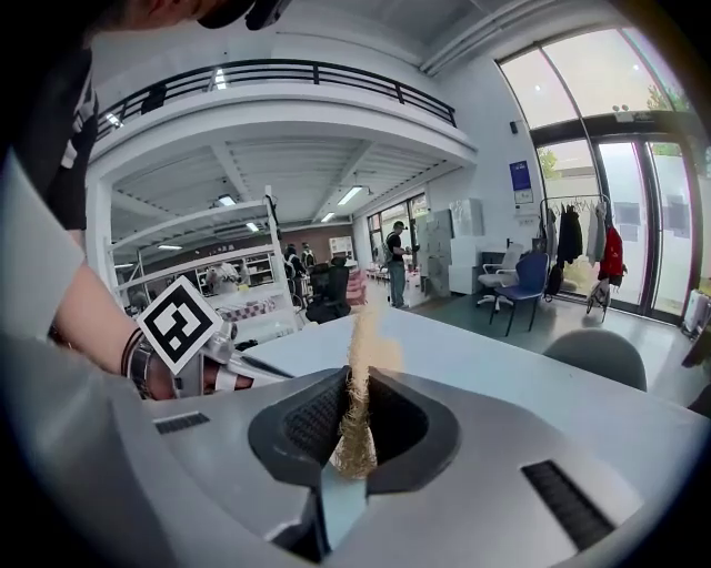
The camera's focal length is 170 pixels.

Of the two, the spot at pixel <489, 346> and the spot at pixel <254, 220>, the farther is the spot at pixel <254, 220>.
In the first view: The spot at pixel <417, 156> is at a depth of 2.64 m.
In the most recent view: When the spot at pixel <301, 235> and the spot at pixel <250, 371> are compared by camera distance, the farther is the spot at pixel <301, 235>.
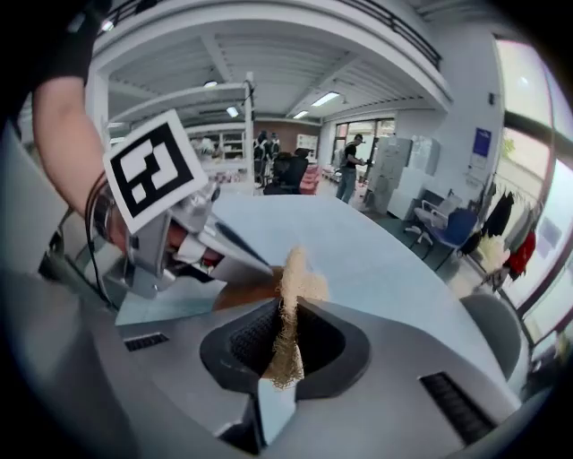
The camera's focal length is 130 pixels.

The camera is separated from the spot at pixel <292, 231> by 0.36 m.
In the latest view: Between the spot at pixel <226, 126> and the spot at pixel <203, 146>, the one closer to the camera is the spot at pixel <226, 126>.
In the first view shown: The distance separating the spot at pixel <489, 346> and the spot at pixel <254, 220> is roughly 2.32 m.
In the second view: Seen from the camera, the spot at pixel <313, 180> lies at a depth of 3.01 m.
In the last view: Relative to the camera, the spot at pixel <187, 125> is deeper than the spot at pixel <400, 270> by 3.16 m.
